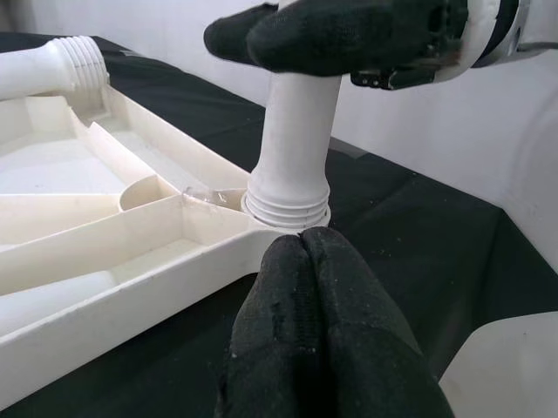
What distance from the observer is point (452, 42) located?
156 millimetres

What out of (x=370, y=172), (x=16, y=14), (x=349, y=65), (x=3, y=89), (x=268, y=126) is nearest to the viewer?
(x=349, y=65)

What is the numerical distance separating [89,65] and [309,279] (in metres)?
0.377

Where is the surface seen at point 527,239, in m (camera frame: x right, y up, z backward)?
(0.254, -0.031, -0.367)

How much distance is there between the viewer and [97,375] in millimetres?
172

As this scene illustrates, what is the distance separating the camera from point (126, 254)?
0.748 feet

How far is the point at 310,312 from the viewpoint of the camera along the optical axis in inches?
2.52

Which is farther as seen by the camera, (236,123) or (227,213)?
(236,123)

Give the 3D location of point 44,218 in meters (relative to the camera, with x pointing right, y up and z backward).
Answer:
(-0.157, -0.006, -0.232)

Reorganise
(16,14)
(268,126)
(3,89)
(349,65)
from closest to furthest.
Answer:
1. (349,65)
2. (268,126)
3. (3,89)
4. (16,14)

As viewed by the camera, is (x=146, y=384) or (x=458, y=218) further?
(x=458, y=218)

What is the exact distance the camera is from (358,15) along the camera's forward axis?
0.125m

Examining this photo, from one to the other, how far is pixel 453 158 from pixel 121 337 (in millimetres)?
360

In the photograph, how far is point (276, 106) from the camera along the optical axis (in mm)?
200

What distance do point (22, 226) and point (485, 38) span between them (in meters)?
0.284

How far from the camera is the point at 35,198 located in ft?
0.757

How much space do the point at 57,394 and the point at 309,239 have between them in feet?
0.500

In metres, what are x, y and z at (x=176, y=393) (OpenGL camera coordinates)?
(-0.052, -0.090, -0.173)

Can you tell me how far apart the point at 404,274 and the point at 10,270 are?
252 mm

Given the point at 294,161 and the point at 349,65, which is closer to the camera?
the point at 349,65

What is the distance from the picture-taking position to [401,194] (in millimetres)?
379

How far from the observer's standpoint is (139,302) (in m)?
0.178

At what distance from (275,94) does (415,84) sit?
7.4cm
